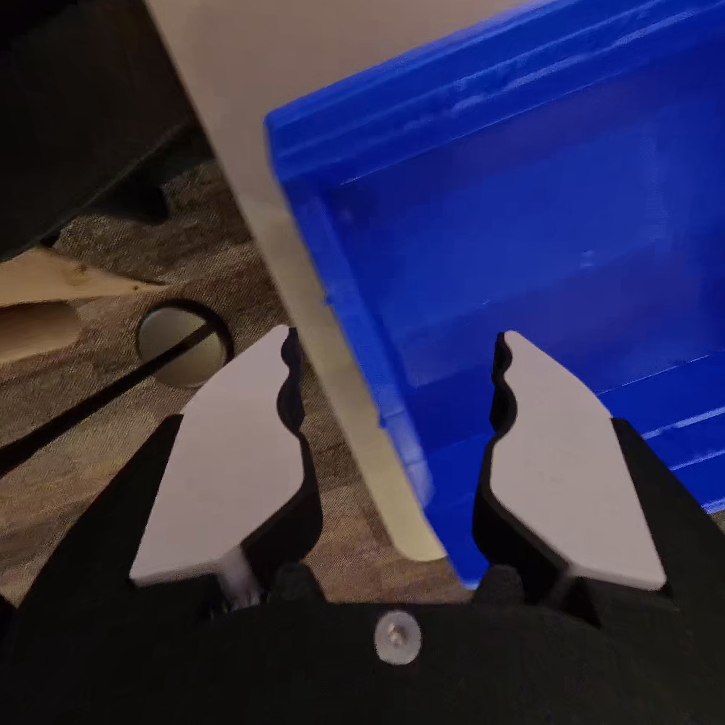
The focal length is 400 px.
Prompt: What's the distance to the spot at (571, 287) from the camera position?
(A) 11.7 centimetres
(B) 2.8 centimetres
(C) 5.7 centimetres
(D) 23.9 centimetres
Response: (D) 23.9 centimetres

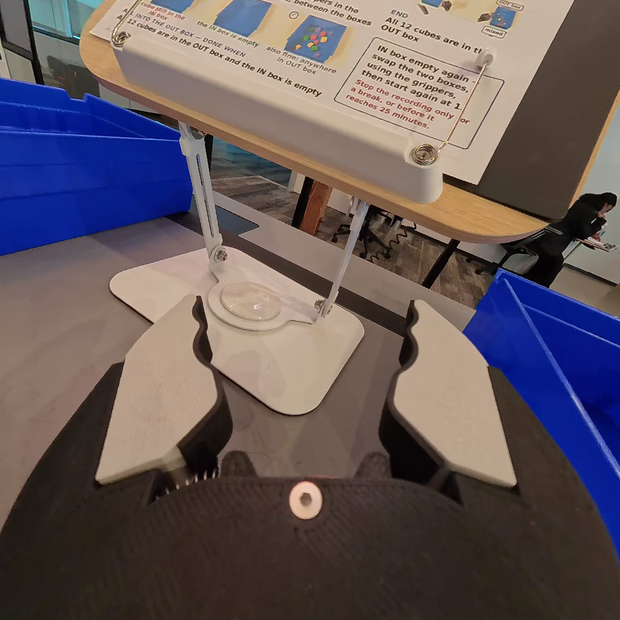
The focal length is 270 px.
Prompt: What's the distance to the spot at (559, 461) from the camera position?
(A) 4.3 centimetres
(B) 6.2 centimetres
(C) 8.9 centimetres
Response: (B) 6.2 centimetres

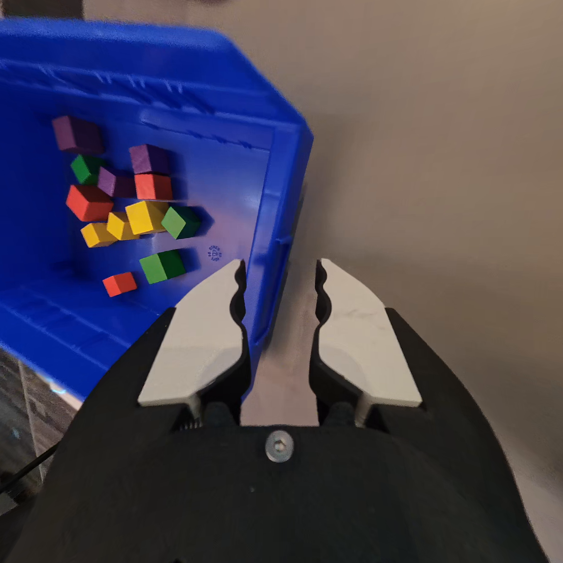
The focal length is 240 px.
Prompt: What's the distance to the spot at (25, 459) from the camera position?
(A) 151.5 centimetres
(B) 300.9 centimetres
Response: (B) 300.9 centimetres

